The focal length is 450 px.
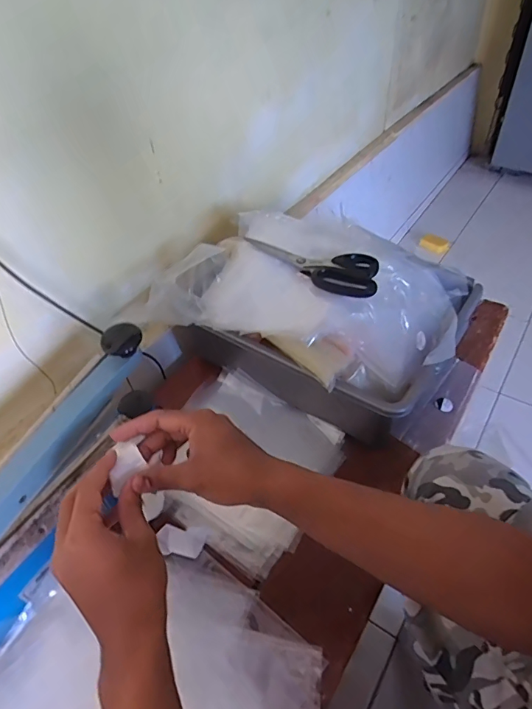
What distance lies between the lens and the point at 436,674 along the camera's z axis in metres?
0.443

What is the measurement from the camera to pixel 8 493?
1.454ft

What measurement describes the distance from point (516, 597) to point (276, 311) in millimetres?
389

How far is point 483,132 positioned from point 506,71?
222 mm

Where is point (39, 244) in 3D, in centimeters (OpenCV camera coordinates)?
(-29.0, -14.1, 58.4)

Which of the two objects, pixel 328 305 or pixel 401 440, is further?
pixel 401 440

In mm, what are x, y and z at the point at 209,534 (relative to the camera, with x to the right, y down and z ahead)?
(-68, 217, 548)

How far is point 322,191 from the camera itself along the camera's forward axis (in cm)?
104.7

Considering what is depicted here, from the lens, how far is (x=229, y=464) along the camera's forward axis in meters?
0.392

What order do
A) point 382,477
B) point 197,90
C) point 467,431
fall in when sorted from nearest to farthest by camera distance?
point 382,477, point 197,90, point 467,431

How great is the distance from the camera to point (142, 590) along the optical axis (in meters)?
0.336

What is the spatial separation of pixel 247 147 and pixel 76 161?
35.5cm

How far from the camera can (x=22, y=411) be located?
24.48 inches

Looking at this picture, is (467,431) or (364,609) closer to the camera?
(364,609)

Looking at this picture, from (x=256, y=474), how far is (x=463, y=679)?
11.20 inches

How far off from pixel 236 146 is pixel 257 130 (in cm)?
5.9

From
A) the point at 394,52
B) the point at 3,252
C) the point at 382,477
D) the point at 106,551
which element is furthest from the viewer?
the point at 394,52

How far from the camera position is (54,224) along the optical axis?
23.36 inches

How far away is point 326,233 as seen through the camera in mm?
727

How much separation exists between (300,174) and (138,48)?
45.2cm

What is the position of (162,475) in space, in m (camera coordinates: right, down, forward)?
(-0.094, 0.111, 0.414)

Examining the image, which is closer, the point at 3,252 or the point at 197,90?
the point at 3,252

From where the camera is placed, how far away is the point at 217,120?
766 mm
